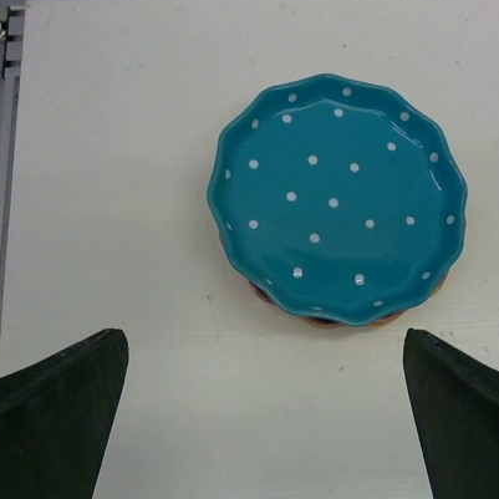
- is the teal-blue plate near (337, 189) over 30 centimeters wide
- No
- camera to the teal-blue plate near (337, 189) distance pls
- About 14.6 inches
